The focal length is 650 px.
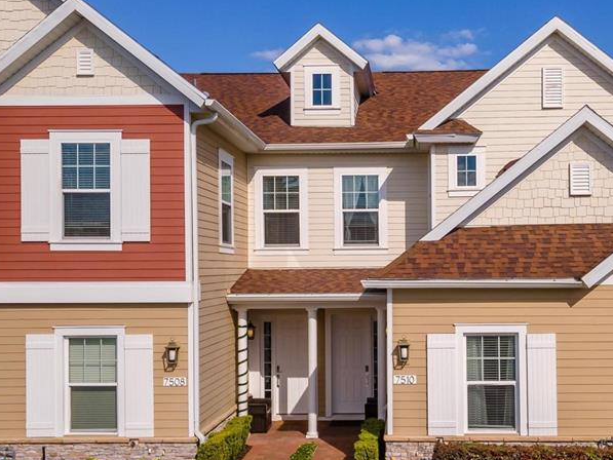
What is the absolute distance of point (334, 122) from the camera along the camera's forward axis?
17590 mm

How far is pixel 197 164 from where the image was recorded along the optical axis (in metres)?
13.3

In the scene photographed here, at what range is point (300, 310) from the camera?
55.3 feet

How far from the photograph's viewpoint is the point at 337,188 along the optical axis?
55.3 feet

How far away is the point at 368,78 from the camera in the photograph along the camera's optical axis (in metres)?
18.7

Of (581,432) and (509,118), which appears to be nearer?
(581,432)

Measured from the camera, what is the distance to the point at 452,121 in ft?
52.6

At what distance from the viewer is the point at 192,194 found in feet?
42.3

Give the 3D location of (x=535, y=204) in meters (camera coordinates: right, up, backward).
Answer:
(4.73, 0.53, -13.12)

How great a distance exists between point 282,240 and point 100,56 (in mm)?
6171

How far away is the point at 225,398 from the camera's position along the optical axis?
14700 mm

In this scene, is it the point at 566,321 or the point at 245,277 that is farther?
the point at 245,277

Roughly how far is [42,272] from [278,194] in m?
6.14

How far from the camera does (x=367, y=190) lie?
55.1 ft

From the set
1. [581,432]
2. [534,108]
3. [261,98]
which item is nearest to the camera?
[581,432]

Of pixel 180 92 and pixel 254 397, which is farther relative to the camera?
pixel 254 397

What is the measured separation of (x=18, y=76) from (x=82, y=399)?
622 centimetres

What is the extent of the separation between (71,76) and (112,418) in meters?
6.51

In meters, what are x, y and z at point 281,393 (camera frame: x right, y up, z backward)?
(-0.62, -4.25, -16.88)

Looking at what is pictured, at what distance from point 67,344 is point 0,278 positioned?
1737 millimetres

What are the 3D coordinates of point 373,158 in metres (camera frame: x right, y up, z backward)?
(1.73, 1.81, -16.76)

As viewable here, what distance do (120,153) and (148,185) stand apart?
30.9 inches

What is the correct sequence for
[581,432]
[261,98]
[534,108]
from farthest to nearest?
[261,98], [534,108], [581,432]
